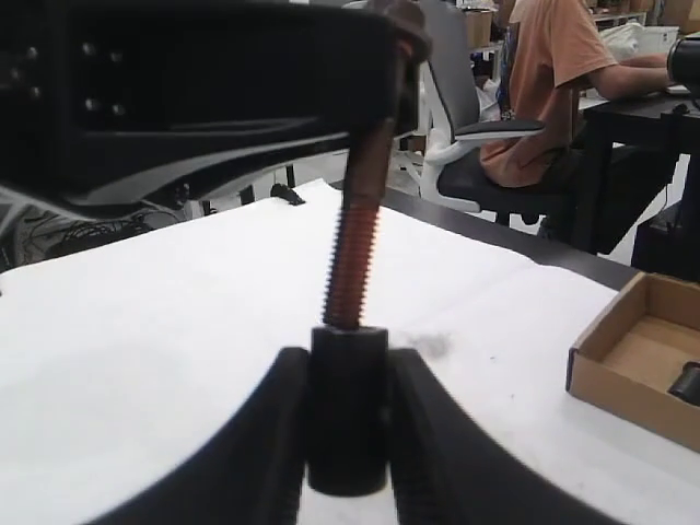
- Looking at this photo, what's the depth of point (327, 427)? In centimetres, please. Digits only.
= 10.8
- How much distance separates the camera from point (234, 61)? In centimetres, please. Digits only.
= 12.4
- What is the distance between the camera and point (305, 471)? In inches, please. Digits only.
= 4.3
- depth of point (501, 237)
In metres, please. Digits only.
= 0.682
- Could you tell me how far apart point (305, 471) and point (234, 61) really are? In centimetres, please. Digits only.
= 9.1
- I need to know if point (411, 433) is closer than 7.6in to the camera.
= yep
